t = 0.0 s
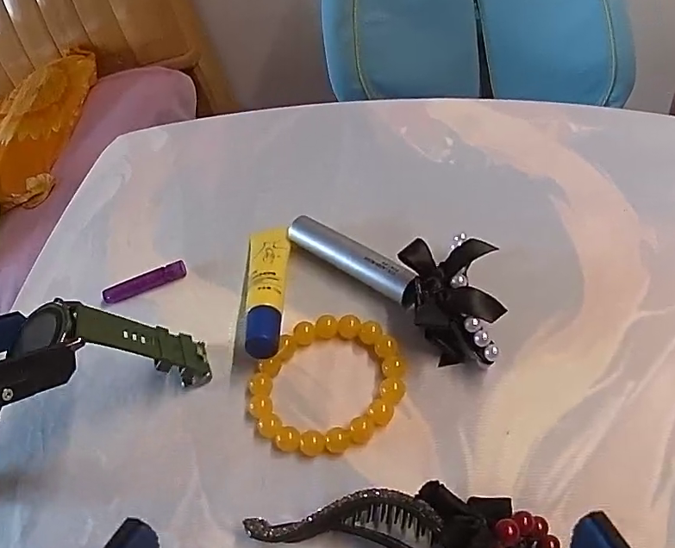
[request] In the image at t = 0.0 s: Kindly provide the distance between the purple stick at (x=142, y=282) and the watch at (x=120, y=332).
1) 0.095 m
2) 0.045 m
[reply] 1)
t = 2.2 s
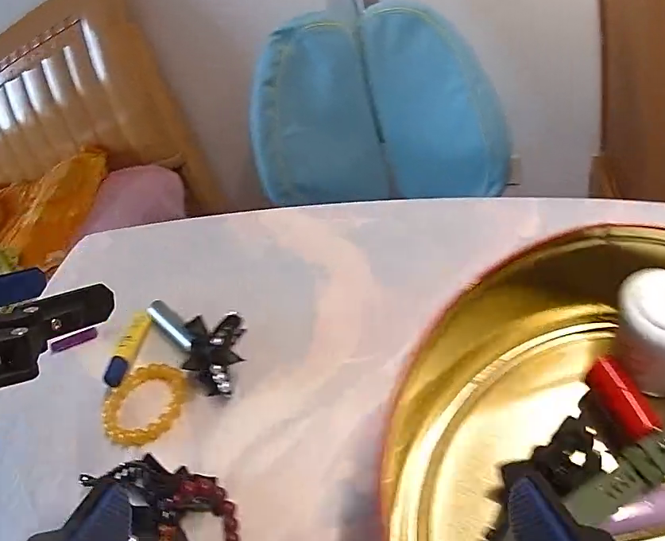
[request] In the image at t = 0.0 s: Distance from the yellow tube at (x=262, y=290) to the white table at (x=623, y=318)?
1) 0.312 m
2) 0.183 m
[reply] 2)
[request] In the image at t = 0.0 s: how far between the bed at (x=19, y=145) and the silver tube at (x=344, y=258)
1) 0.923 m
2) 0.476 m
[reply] 1)
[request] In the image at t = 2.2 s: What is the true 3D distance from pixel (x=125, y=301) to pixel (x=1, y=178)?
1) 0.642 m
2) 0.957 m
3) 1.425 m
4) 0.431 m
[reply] 3)
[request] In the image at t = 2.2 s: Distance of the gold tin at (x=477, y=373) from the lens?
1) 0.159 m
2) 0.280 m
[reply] 2)
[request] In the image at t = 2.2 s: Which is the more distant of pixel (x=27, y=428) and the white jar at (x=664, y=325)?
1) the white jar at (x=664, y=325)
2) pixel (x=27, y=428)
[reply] 2)
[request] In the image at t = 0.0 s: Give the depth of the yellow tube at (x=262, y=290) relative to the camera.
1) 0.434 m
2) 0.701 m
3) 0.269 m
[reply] 3)
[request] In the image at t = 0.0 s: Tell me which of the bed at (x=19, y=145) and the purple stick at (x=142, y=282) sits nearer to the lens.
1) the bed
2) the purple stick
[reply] 2)
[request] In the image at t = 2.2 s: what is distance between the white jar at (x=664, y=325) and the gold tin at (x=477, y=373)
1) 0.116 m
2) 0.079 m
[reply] 1)
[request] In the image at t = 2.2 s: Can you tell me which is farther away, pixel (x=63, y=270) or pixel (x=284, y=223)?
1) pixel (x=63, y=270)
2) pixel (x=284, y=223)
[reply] 1)
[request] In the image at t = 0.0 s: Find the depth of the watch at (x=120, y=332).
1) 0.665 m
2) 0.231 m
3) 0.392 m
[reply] 2)
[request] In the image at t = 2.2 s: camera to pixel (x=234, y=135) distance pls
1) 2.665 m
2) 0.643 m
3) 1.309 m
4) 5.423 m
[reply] 3)
